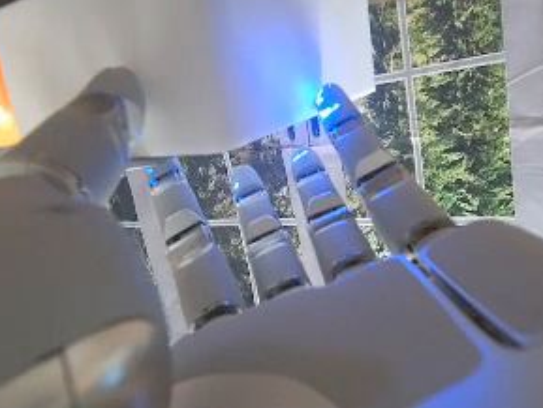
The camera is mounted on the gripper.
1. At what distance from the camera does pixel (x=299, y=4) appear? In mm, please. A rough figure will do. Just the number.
167
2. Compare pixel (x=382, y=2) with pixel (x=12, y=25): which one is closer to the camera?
pixel (x=12, y=25)
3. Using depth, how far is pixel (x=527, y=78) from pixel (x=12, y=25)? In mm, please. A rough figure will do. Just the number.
540
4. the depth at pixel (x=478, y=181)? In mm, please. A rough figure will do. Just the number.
563
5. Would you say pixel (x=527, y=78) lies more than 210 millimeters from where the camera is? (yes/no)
yes
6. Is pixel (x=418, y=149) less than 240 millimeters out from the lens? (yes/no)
no
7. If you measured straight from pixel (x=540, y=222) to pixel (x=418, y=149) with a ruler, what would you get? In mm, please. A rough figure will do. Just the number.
175
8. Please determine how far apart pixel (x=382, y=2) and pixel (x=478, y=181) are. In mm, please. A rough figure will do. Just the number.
255
